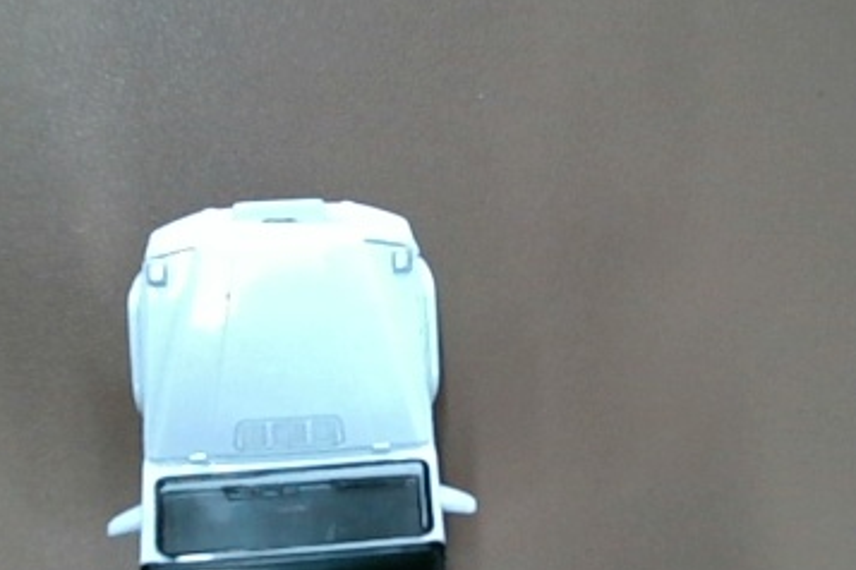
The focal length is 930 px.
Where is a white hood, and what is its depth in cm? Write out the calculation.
Position in the image: (286, 355)
Edge pixels: (284, 202), (284, 461)
Span in the image = 461 - 202 = 259 px
Real span ≈ 4.3 cm
Depth = focal length × real span / span in the image = 930 × 4.3 / 259 = 15.4 cm
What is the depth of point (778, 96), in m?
0.18
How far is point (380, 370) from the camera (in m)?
0.15
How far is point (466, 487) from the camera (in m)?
0.18
